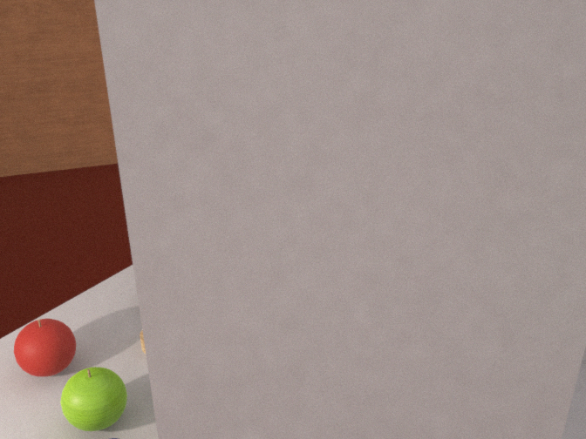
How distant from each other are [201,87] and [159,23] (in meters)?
0.030

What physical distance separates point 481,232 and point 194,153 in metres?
0.130

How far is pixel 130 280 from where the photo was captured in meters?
1.070

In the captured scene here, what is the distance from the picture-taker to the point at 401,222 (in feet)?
1.034

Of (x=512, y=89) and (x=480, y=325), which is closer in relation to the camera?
(x=512, y=89)

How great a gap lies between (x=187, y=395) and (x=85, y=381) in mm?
439

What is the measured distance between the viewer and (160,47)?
296 mm

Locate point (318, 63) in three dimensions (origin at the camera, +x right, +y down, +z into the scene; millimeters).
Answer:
(10, -62, 286)

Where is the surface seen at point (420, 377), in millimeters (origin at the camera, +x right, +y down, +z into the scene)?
(64, 79, 358)

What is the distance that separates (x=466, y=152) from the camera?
293 mm

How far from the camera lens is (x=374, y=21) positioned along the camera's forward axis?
0.896 feet

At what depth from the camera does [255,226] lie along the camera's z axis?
331 mm

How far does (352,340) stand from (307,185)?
0.287 ft

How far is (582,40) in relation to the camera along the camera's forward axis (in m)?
0.262

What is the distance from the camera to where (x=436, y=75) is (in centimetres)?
27.9

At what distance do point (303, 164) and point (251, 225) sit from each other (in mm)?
42

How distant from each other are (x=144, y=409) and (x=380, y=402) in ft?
1.760

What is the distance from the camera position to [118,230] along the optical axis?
2.827 m

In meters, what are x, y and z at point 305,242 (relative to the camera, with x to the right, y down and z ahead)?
(0.006, 0.011, 0.330)
